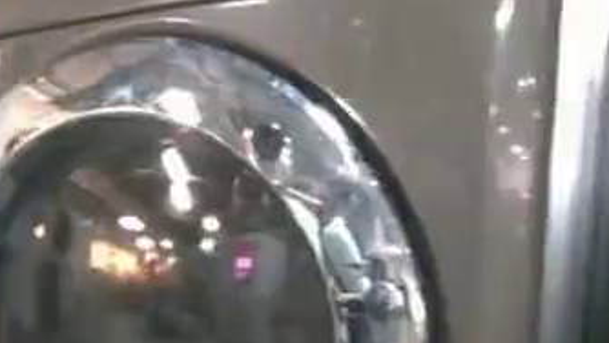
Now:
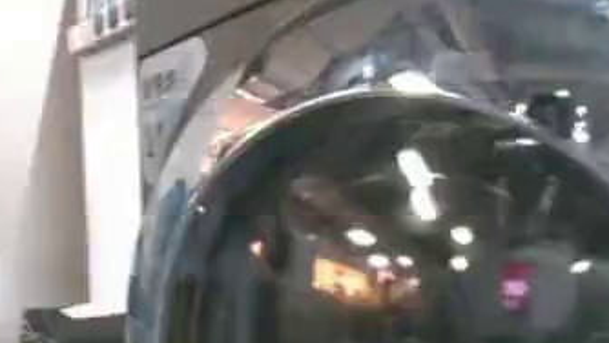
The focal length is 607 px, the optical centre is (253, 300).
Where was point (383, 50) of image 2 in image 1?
[141, 82]
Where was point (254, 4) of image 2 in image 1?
[43, 26]
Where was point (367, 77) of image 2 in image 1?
[128, 100]
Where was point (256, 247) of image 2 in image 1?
[40, 230]
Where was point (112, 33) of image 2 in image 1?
out of view
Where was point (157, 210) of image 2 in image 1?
out of view
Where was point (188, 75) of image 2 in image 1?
out of view
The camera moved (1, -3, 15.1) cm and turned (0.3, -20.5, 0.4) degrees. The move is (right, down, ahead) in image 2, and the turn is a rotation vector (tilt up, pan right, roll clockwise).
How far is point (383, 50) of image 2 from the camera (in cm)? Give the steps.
Match in image 1: (141, 82)
Lens distortion: small
With the camera's turn undone = (141, 82) rotated by (-0.3, 20.5, -0.4) degrees = (359, 86)
Parallax in y = 86 − 50 = 36 px
Pixels from centre = 86 − 300 = -214 px
Depth = (focal length × move down − pixels from centre × move ahead) ÷ parallax = (607 × (-3) − (-214) × 15.1) ÷ 36 = (-1821 − (-3231.4)) ÷ 36 = 1410.4 ÷ 36 = 39.2 cm
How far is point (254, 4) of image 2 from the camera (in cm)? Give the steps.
Match in image 1: (43, 26)
Lens distortion: small
With the camera's turn undone = (43, 26) rotated by (-0.3, 20.5, -0.4) degrees = (266, 45)
Parallax in y = 45 − 4 = 41 px
Pixels from centre = 45 − 300 = -255 px
Depth = (focal length × move down − pixels from centre × move ahead) ÷ parallax = (607 × (-3) − (-255) × 15.1) ÷ 41 = (-1821 − (-3850.5)) ÷ 41 = 2029.5 ÷ 41 = 49.5 cm
